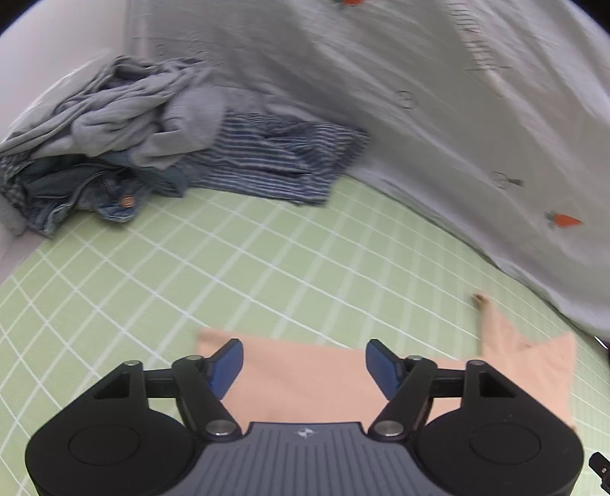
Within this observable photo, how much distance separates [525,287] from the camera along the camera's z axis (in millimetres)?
423

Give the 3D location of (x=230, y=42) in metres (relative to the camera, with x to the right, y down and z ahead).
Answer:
(-0.138, -0.440, 0.382)

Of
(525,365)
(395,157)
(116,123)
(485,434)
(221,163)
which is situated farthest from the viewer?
(395,157)

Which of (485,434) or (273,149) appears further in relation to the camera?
(273,149)

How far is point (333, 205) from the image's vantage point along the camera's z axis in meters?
0.393

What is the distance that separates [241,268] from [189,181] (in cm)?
15.0

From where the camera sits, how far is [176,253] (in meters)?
0.276

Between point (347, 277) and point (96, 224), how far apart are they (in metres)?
0.304

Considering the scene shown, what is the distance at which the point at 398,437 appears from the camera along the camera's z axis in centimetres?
5.6

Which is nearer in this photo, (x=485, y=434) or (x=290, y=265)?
(x=485, y=434)

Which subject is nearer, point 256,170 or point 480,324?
point 480,324

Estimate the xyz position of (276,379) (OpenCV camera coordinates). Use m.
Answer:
(-0.022, 0.083, 0.225)

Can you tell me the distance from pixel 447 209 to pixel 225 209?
1.172 feet

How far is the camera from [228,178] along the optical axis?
0.362m

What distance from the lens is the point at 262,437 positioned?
2.25 inches

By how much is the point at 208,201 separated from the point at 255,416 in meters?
0.258

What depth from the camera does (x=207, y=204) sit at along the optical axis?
33.1 centimetres

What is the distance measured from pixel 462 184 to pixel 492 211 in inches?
2.78

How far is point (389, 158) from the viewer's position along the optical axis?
0.430 m

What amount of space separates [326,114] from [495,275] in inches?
15.76

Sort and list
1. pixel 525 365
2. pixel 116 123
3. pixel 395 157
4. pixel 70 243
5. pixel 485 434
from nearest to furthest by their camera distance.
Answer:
pixel 485 434 < pixel 116 123 < pixel 70 243 < pixel 525 365 < pixel 395 157

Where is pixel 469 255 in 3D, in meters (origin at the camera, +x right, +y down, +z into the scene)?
(0.277, -0.039, 0.419)

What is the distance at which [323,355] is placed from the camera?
249mm
